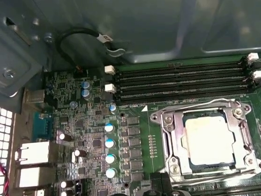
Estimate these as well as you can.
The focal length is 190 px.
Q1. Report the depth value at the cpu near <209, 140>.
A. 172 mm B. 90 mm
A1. A

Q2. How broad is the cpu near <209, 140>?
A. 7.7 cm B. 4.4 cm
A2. B

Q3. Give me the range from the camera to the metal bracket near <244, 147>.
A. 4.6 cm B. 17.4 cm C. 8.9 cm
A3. B

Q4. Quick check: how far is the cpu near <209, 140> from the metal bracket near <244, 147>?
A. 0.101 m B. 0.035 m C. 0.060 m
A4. B

